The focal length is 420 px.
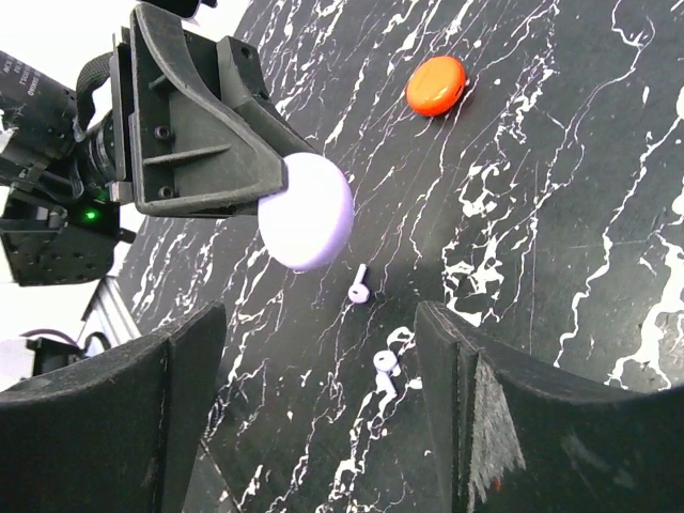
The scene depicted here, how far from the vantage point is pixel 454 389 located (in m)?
0.101

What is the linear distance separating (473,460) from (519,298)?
19.0cm

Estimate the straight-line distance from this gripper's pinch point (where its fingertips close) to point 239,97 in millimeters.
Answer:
137

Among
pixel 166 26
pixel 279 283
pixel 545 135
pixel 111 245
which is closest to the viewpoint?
pixel 166 26

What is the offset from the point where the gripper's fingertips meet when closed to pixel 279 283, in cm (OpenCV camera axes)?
(-5.5, 0.6, 27.1)

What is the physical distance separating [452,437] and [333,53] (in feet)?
1.549

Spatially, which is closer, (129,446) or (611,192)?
(129,446)

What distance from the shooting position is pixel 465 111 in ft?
1.085

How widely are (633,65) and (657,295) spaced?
0.145 metres

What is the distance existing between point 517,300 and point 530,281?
0.046ft

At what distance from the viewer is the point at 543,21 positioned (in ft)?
1.010

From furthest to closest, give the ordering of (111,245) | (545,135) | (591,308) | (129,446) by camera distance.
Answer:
(111,245) → (545,135) → (591,308) → (129,446)

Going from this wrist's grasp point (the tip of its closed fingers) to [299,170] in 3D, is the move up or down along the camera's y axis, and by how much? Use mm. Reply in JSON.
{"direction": "up", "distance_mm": 52}

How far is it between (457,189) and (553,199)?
0.229 ft

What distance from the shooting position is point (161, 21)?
0.664 ft

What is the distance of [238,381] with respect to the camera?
1.369 feet

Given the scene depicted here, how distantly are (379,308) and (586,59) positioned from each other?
22.3 centimetres

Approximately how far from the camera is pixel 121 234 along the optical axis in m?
0.310

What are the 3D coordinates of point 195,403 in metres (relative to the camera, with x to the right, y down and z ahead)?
(-0.040, 0.038, 0.112)

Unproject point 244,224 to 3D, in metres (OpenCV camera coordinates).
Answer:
(-0.116, -0.042, 0.496)

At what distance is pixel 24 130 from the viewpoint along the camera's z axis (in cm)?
23.4

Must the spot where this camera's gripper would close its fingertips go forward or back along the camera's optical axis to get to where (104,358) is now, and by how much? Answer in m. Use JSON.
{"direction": "back", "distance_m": 0.058}

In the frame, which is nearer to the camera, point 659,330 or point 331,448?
point 659,330

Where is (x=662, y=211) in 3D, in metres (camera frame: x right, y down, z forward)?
(0.172, -0.027, 0.223)

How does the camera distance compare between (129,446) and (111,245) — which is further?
(111,245)

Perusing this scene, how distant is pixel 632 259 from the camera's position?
0.226 metres

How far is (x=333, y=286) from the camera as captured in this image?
1.210 ft
